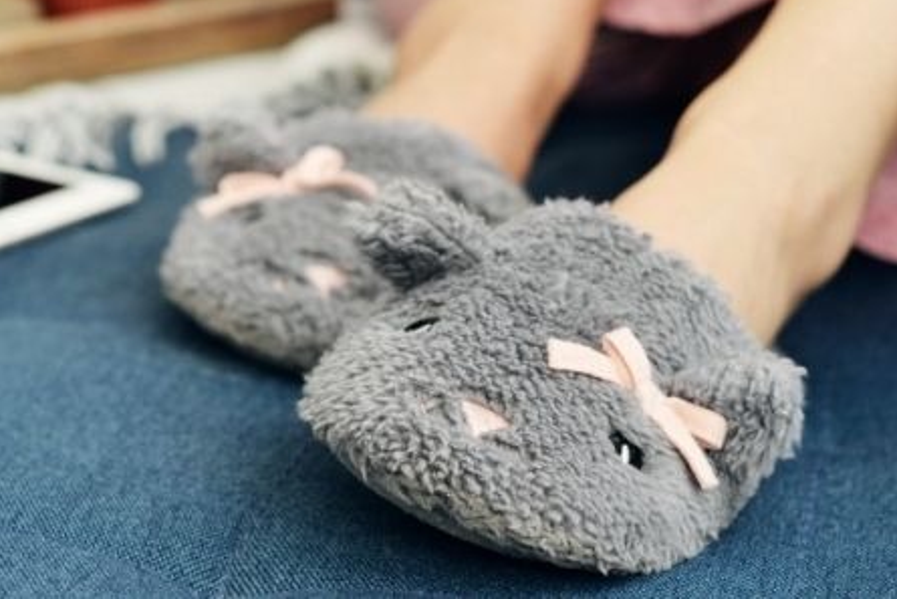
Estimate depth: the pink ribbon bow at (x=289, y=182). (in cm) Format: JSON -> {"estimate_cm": 89.7}
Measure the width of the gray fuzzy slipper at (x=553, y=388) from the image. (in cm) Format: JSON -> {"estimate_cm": 10.8}
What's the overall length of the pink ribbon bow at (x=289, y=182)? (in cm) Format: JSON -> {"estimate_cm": 6.5}
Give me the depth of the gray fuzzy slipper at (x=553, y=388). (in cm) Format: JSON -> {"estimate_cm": 75.1}
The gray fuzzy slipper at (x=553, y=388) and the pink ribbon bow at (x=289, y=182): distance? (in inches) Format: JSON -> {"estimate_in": 7.0}
